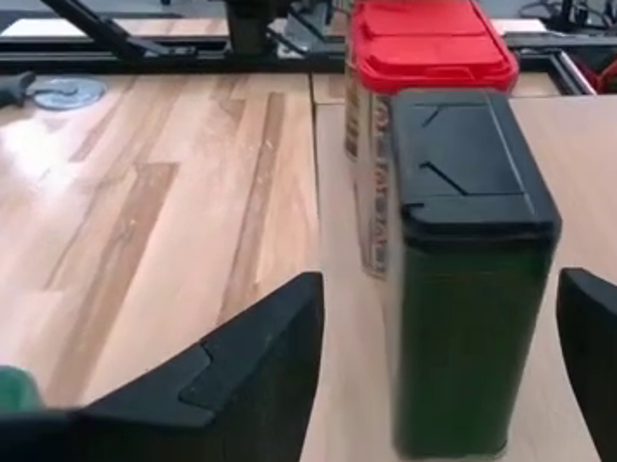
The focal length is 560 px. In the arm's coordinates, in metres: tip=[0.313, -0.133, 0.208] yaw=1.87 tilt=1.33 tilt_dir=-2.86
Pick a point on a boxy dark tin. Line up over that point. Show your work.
Boxy dark tin: pixel (457, 293)
Spot straight below the gripper: (446, 294)
Gap right in the picture ≈ 0.003 m
Gap up in the picture ≈ 0.002 m
Picture right, in the arm's axes = (cos(yaw), sin(yaw)) = (cos(1.87), sin(1.87)) = (-0.295, 0.956)
Picture up, in the arm's axes = (-sin(yaw), cos(yaw)) = (-0.956, -0.295)
Move = gap right × picture right + gap up × picture up = 0.003 × (-0.295, 0.956) + 0.002 × (-0.956, -0.295) = (-0.003, 0.002) m
Goal = tip + move = (0.313, -0.133) + (-0.003, 0.002) = (0.310, -0.131) m
Length of the move = √((-0.003)² + 0.002²) = 0.004 m
Lined up before moving (within 0.02 m)? 0.004 < 0.02, so yes
